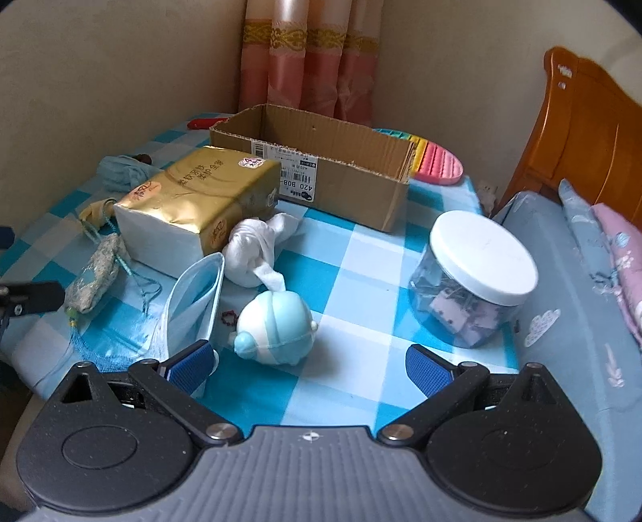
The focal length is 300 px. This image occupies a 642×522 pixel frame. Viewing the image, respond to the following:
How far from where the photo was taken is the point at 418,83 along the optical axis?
92.4 cm

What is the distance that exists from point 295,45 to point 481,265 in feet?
1.810

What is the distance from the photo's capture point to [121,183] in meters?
0.305

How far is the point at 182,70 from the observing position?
1.416 feet

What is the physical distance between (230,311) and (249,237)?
0.188 ft

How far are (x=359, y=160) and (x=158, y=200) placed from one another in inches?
11.29

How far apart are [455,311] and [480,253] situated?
5.0 centimetres

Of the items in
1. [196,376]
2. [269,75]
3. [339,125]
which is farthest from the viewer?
[269,75]

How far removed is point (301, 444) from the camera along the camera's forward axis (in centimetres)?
5.4

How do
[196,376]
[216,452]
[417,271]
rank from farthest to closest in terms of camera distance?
[417,271]
[196,376]
[216,452]

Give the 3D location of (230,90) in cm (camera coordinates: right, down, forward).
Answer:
(-20.7, -46.2, 62.0)

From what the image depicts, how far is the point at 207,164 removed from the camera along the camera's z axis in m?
0.254

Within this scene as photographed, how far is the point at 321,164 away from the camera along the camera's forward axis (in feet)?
0.931

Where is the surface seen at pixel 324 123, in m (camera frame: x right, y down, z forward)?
(0.015, -0.213, 0.380)

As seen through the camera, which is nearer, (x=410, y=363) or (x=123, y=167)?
(x=410, y=363)

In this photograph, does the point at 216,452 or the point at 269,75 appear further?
the point at 269,75

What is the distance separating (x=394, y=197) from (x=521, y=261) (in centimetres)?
13.7

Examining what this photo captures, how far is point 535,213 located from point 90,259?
1061mm

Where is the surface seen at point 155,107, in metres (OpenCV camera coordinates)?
(-0.283, -0.302, 0.416)

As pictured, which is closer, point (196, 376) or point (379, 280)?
point (196, 376)

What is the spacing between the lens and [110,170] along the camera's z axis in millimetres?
296

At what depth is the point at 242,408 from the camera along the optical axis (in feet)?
0.560

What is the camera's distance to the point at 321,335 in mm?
218
